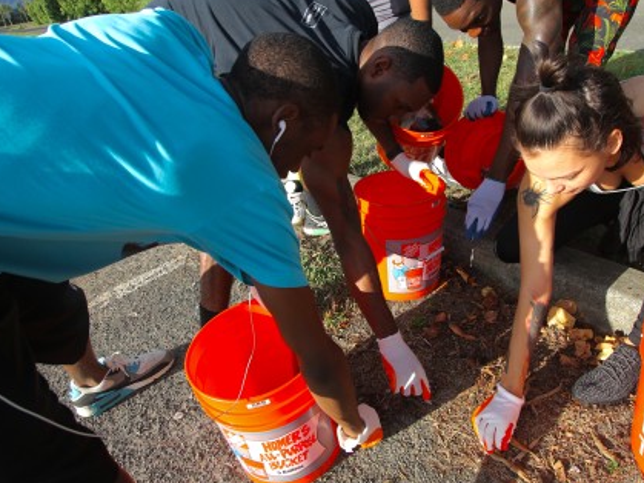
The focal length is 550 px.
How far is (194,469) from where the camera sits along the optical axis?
2093mm

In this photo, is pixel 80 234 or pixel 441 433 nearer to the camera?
pixel 80 234

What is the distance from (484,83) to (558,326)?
77.6 inches

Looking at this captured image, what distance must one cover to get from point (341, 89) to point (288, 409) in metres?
1.15

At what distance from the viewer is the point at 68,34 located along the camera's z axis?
1270 millimetres

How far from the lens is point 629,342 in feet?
6.64

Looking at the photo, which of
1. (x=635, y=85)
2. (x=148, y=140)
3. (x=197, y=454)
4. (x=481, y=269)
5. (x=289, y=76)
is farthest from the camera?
(x=481, y=269)

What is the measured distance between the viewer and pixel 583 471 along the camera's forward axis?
177 centimetres

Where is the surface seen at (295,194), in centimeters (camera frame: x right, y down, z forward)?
(-16, -29, 342)

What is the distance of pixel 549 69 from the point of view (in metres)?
1.57

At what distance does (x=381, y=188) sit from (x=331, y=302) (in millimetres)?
631

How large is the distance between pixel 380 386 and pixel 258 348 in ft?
1.73

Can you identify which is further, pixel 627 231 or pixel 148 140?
pixel 627 231

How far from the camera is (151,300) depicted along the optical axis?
3.10 meters

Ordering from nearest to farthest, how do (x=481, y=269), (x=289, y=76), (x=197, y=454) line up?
1. (x=289, y=76)
2. (x=197, y=454)
3. (x=481, y=269)

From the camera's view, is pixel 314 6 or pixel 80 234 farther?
pixel 314 6

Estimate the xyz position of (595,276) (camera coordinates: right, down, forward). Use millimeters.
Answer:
(1189, 151, 2290)

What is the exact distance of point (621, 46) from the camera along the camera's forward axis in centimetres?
586

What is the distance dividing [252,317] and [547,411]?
1.16 meters

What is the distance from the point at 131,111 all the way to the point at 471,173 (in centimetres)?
218

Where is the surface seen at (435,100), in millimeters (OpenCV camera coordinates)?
(606, -744, 2860)

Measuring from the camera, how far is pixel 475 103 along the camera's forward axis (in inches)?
128

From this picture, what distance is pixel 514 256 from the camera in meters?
2.43
